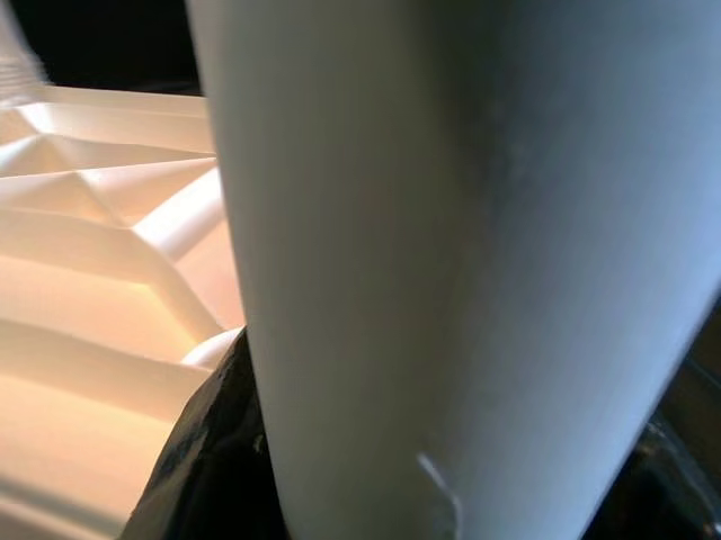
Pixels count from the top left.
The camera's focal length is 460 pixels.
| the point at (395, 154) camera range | 4.3 centimeters. |
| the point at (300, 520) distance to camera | 6.2 centimeters. |
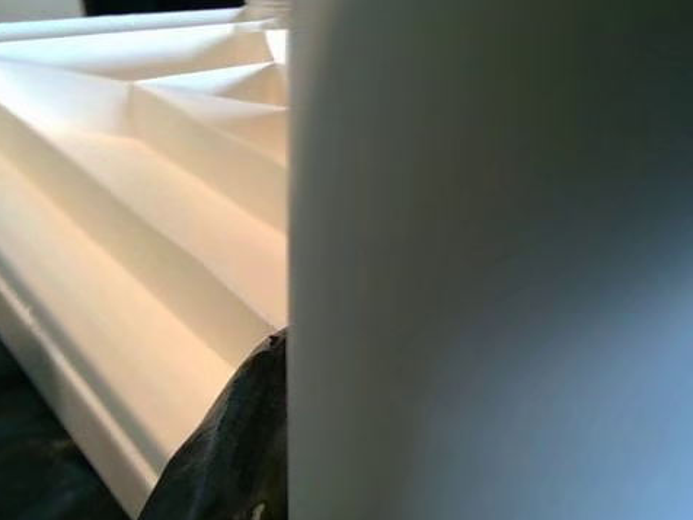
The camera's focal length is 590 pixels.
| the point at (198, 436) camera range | 6.6 centimeters. |
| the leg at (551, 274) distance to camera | 4.5 centimeters. |
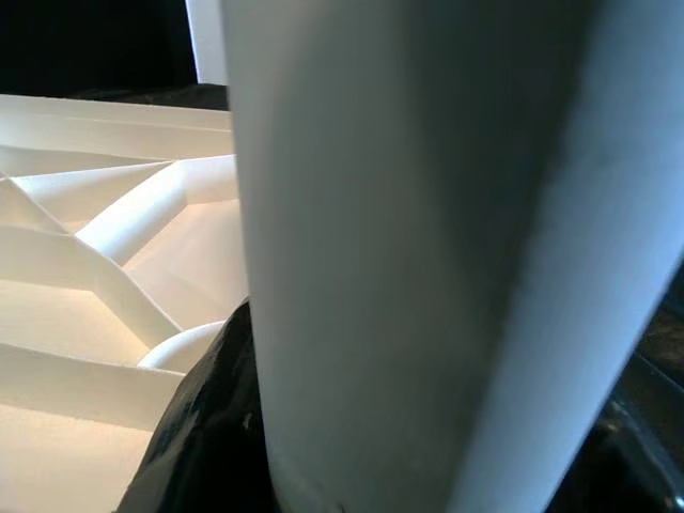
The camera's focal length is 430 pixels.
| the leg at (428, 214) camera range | 4.4 centimeters. |
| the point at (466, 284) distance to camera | 4.7 centimeters. |
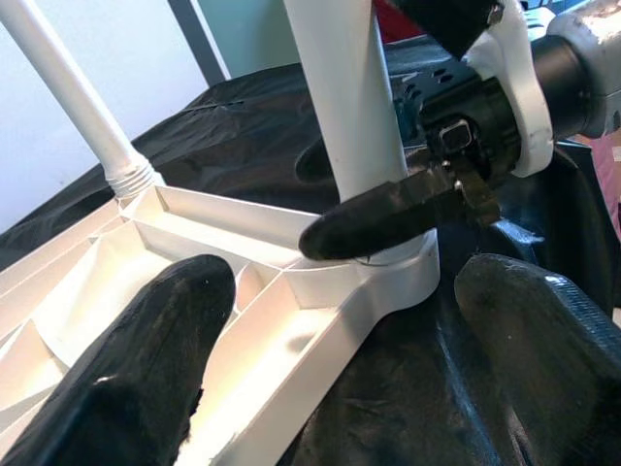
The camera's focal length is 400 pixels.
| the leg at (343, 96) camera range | 16.2 centimeters. |
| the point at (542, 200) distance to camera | 27.0 centimeters. |
